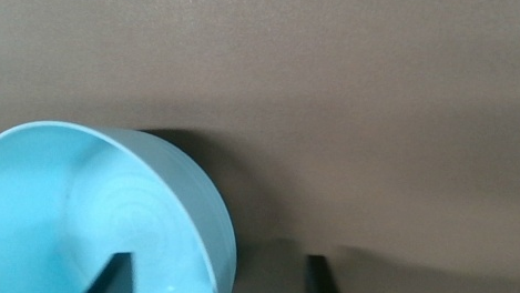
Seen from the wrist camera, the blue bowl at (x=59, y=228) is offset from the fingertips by 3.2 inches left.
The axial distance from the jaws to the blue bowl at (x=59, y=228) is 1.8 inches.
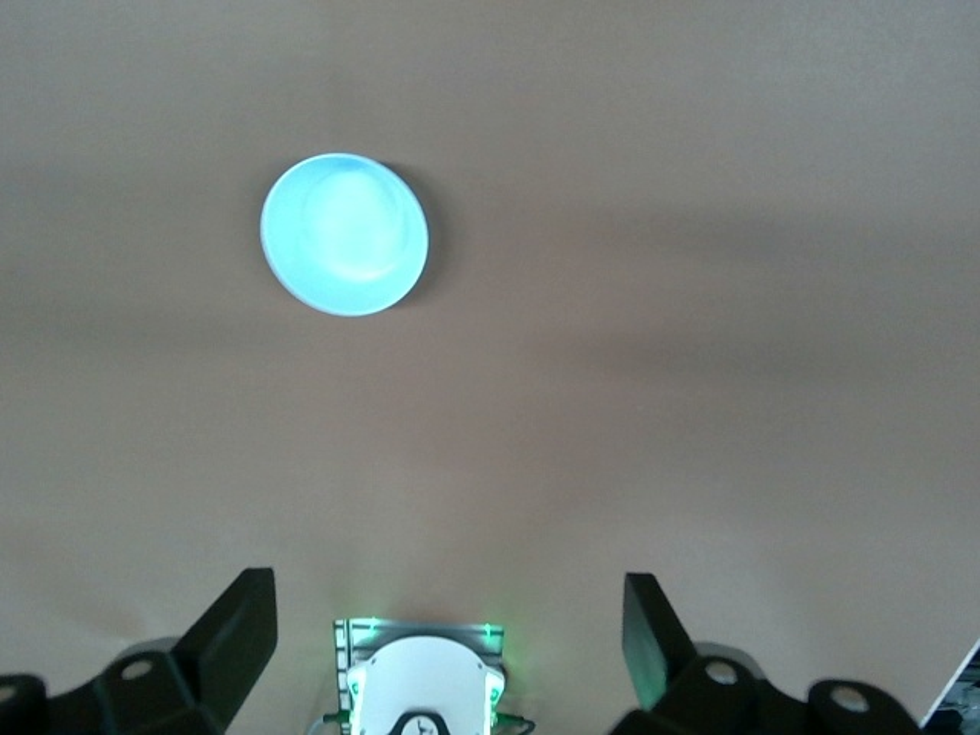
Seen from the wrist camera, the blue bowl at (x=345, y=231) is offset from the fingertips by 4.2 inches left.
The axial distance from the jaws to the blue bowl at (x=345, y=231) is 13.1 inches.
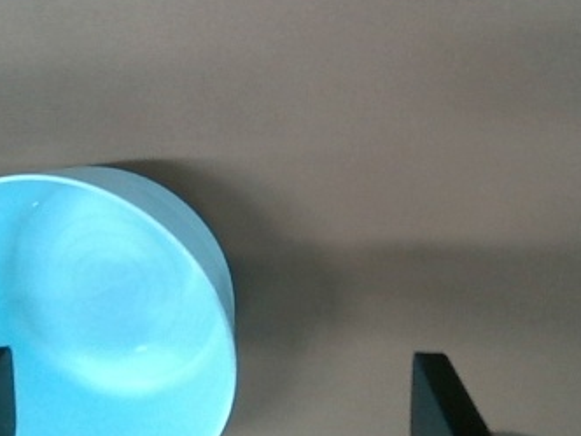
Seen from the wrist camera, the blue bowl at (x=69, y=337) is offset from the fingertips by 2.6 inches left.
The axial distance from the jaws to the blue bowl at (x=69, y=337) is 4.2 inches.
